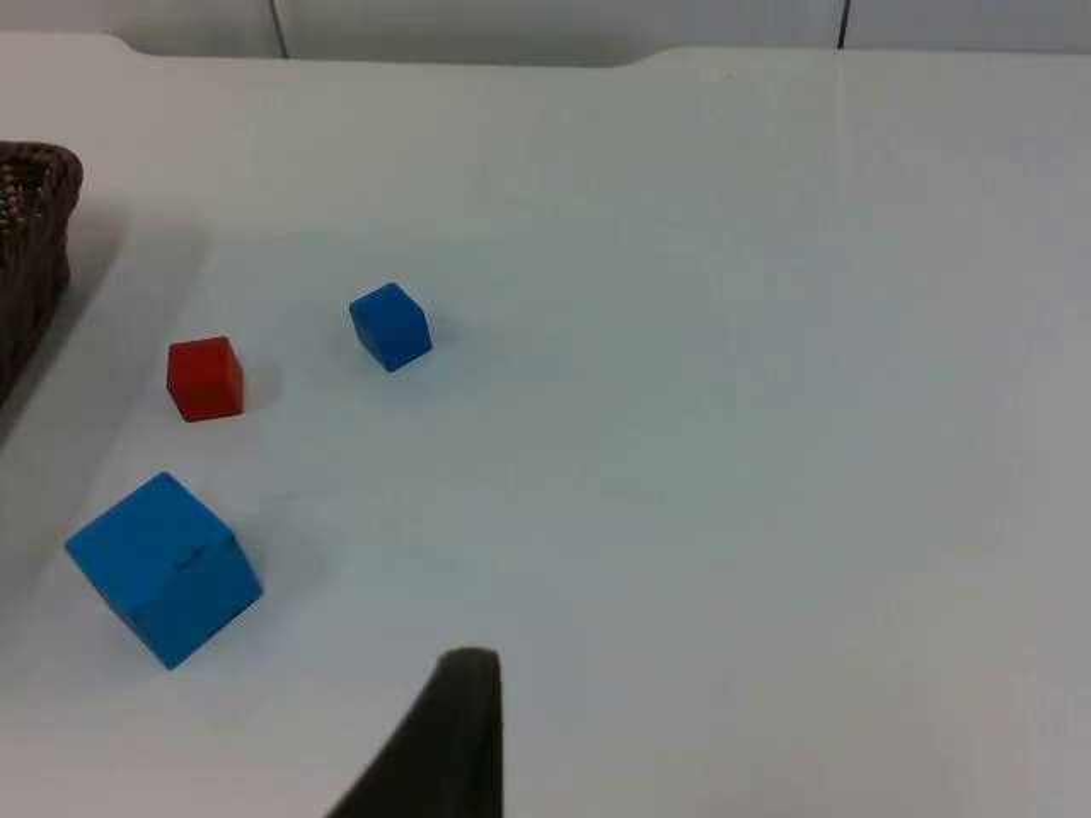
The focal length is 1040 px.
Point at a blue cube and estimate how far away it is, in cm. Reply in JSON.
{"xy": [392, 328], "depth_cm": 52.6}
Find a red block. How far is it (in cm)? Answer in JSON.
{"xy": [202, 367], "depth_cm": 51.2}
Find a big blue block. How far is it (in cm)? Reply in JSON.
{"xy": [161, 558], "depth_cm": 41.3}
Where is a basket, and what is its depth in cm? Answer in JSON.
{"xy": [40, 174], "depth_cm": 56.6}
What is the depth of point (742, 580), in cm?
44.7
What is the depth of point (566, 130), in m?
0.675
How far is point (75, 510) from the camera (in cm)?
49.4
